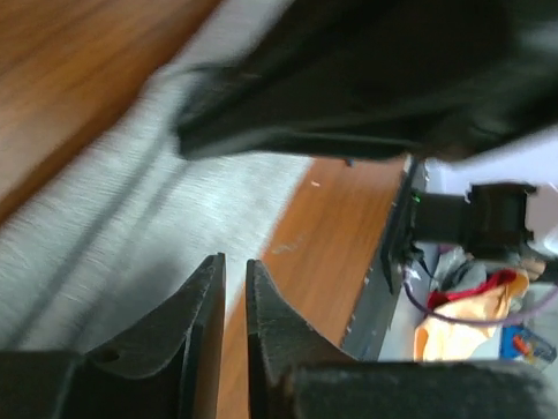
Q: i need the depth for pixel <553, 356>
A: around 2686 millimetres
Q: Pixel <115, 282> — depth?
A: around 132 millimetres
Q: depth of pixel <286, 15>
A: around 116 millimetres
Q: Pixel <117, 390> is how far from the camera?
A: around 42 millimetres
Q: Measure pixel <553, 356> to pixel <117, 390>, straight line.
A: around 3205 millimetres
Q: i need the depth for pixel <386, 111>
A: around 102 millimetres
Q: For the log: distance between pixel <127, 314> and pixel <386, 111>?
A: around 95 millimetres
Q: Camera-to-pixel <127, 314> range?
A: around 136 millimetres
